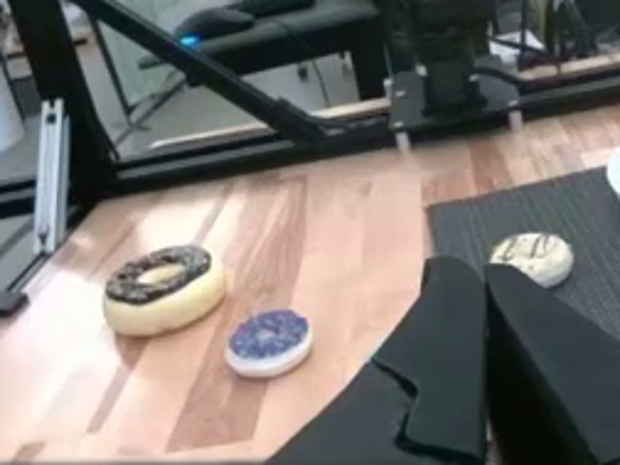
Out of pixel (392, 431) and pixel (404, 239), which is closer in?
Pixel (392, 431), it seems.

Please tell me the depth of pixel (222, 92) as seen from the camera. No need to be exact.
Approximately 31 inches.

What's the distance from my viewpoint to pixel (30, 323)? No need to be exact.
Roughly 23 inches from the viewpoint.

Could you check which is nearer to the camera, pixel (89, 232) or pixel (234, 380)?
That's pixel (234, 380).

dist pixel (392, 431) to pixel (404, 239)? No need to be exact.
Around 20 inches, point to point.

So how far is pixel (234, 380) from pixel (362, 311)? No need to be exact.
They're about 3 inches apart.

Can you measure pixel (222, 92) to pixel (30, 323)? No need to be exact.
I get 11 inches.

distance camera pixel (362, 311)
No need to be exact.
Maybe 19 inches.

